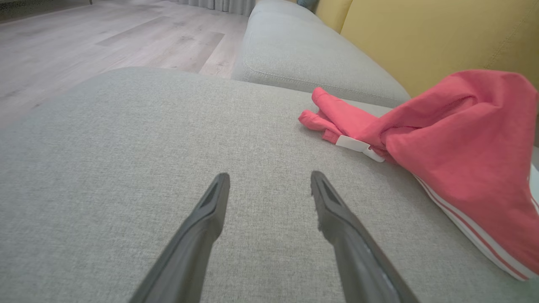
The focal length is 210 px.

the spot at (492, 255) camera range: 0.17 meters
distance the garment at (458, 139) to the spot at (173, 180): 0.26 meters
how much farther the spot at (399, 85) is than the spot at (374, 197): 0.46 meters
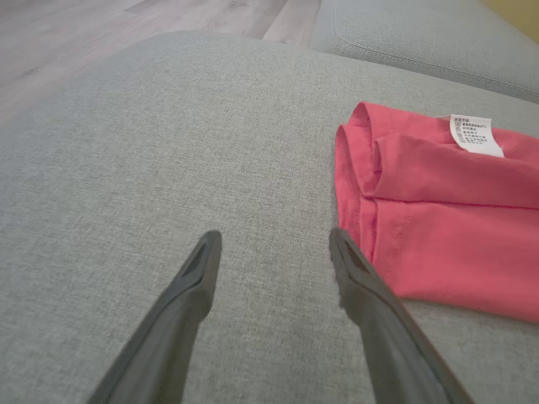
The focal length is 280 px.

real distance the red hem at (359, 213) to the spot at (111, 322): 0.13 meters
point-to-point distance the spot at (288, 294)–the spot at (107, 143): 0.15 meters
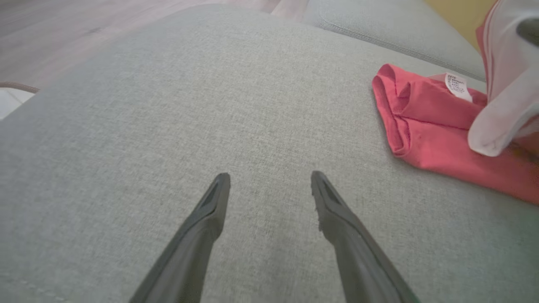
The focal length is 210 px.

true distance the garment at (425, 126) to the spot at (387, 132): 0.04 meters
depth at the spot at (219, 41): 0.25 meters
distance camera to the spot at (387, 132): 0.19 meters
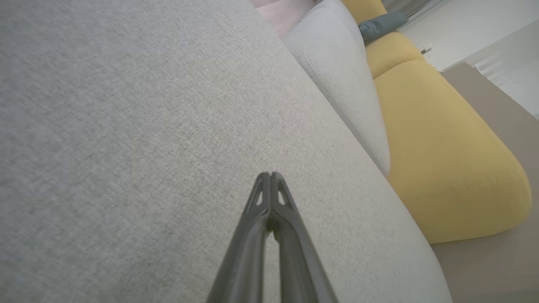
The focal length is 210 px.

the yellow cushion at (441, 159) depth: 0.68 meters
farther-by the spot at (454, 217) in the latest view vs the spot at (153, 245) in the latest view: 0.54 meters
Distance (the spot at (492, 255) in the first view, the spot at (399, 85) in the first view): 0.63 meters
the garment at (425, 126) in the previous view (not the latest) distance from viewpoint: 0.19 meters
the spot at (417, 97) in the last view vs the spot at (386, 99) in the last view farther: the spot at (386, 99) in the last view
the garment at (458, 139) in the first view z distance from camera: 0.18 meters
